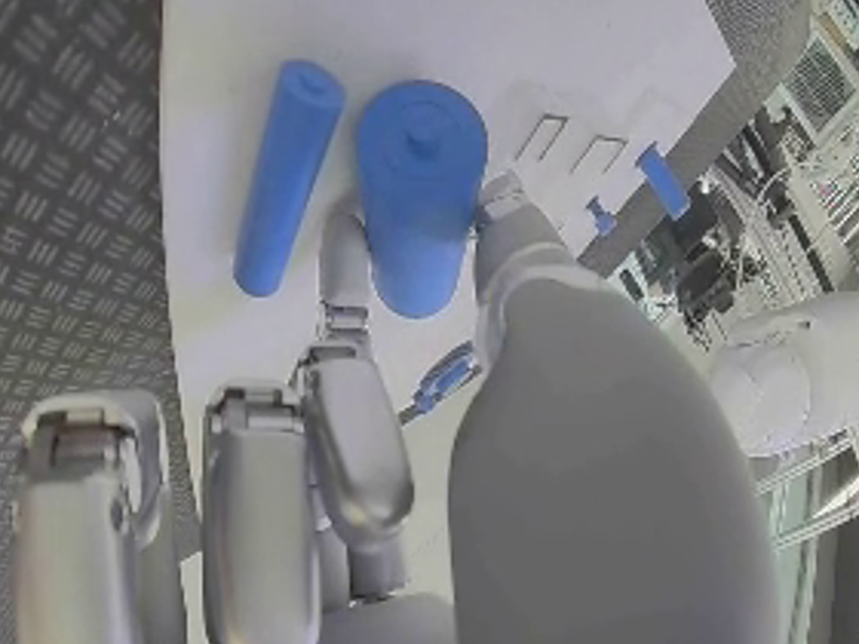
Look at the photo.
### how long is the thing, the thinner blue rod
About 5 cm.

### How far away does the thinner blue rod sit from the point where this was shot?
About 8 cm.

